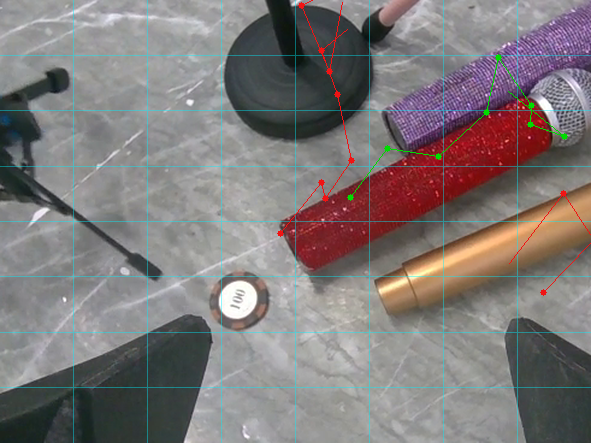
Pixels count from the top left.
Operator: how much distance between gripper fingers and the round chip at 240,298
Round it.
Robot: Around 22 cm
